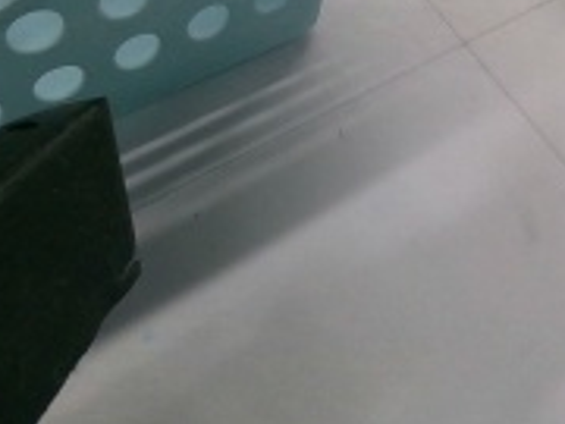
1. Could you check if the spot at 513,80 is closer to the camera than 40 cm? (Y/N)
Y.
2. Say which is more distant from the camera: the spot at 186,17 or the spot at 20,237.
The spot at 186,17.
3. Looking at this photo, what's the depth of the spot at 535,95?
About 16.0 cm.
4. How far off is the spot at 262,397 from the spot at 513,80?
About 9.6 cm.
